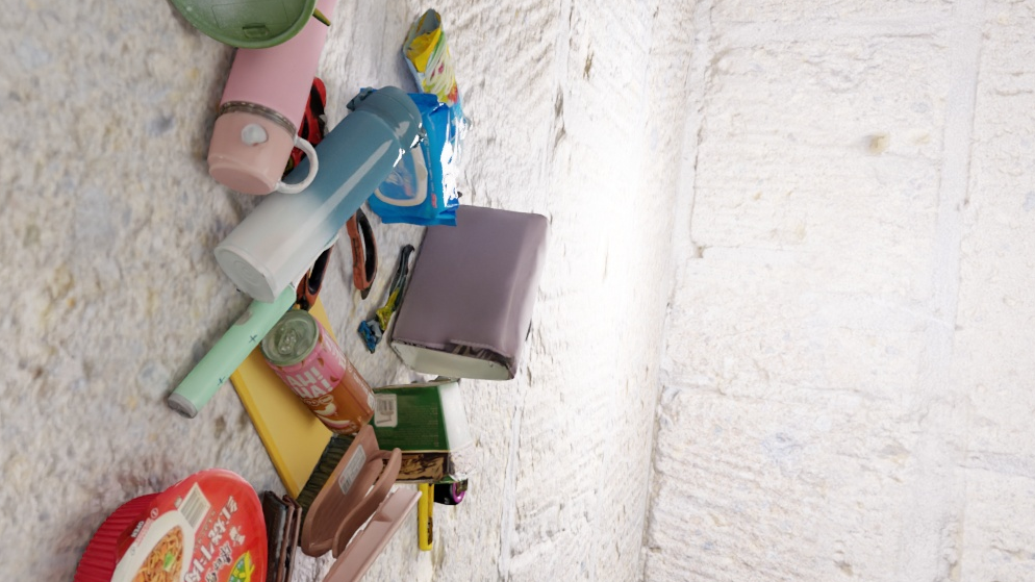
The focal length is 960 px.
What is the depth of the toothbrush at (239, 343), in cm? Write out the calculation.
Edge pixels: (293, 283), (177, 412)
True span parallel to the image plane ≈ 14.4 cm
Span in pixels = √((293 - 177)² + (412 - 283)²) = 173 px
Distance = focal length × true span / span in pixels = 960 × 14.4 / 173 = 79.9 cm
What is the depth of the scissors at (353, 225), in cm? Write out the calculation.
Edge pixels: (313, 111), (307, 309)
True span parallel to the image plane ≈ 18.8 cm
Span in pixels = √((313 - 307)² + (309 - 111)²) = 198 px
Distance = focal length × true span / span in pixels = 960 × 18.8 / 198 = 91.2 cm
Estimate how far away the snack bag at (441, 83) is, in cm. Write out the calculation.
Edge pixels: (415, 18), (458, 170)
True span parallel to the image plane ≈ 18.4 cm
Span in pixels = √((458 - 415)² + (170 - 18)²) = 158 px
Distance = focal length × true span / span in pixels = 960 × 18.4 / 158 = 111.8 cm
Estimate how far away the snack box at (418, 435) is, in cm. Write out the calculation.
Edge pixels: (374, 429), (470, 430)
True span parallel to the image plane ≈ 10.6 cm
Span in pixels = √((470 - 374)² + (430 - 429)²) = 96 px
Distance = focal length × true span / span in pixels = 960 × 10.6 / 96 = 106.0 cm
